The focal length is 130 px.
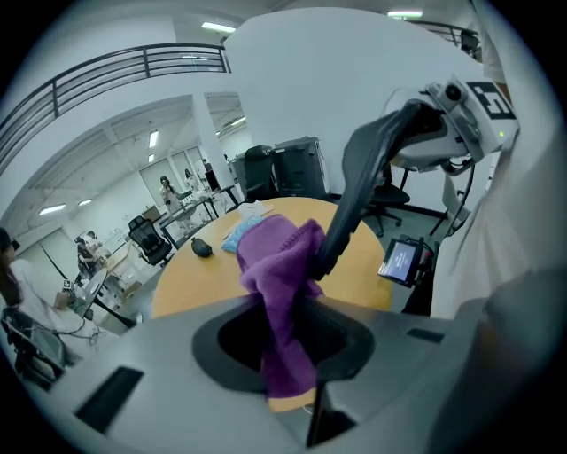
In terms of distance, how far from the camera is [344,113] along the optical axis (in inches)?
52.99

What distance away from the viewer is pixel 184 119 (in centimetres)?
241.1

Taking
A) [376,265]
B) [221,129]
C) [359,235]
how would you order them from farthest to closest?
[221,129], [359,235], [376,265]

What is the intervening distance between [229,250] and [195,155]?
6395 mm

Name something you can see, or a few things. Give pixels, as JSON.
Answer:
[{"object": "purple cloth", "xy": [275, 256]}]

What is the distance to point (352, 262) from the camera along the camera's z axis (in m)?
0.39

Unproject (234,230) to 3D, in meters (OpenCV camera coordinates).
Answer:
(-0.222, 0.017, 0.609)

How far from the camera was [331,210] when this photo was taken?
0.65 metres

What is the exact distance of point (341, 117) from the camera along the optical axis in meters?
1.40

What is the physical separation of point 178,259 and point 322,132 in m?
2.20

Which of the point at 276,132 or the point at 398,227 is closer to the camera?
the point at 398,227

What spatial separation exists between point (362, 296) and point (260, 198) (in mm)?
1591

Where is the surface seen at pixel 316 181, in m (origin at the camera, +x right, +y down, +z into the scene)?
(0.439, -0.564, 1.588)

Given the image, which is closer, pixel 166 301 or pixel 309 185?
pixel 166 301

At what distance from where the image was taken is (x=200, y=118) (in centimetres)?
163.7

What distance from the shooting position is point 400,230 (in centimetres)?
134.8

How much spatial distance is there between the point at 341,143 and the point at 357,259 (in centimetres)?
185.7

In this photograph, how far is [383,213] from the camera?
1.51m
